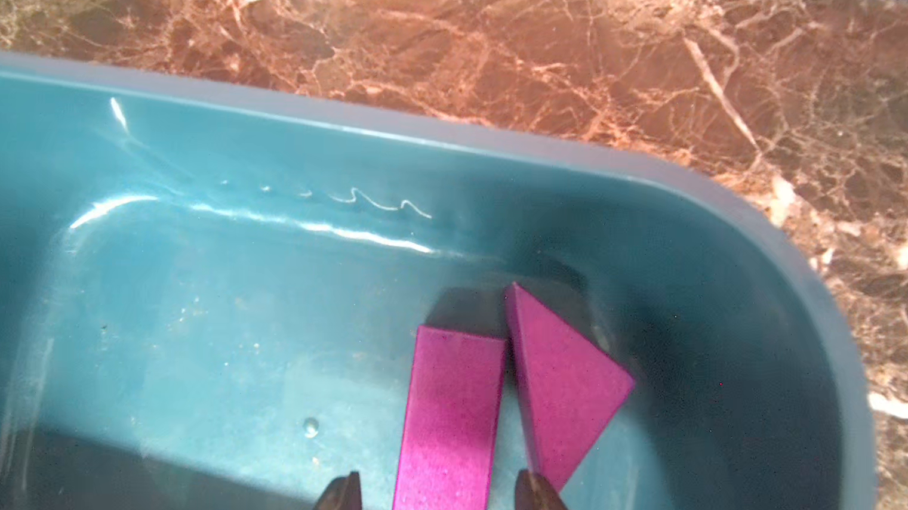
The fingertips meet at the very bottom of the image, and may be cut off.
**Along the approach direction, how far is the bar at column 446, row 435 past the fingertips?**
2.1 cm

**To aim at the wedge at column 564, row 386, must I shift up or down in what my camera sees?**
up

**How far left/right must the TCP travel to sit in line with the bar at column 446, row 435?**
right 0.4 cm

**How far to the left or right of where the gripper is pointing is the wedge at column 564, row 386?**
right 3.5 cm

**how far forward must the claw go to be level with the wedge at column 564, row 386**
2.2 cm

